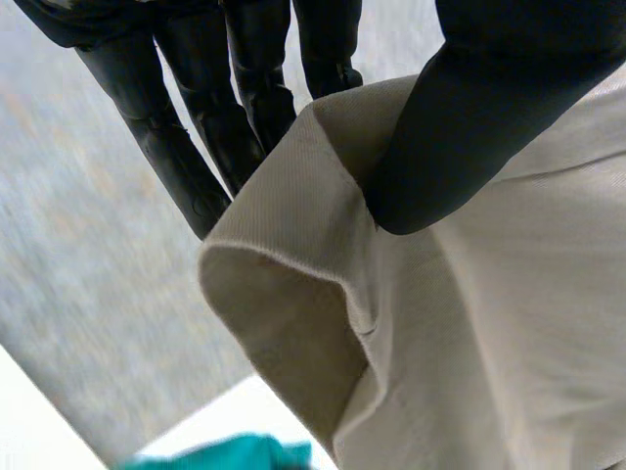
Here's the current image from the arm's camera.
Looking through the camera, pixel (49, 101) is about fifty-eight centimetres away.
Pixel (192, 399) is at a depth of seventy-three centimetres.
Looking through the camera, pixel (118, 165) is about sixty-three centimetres away.
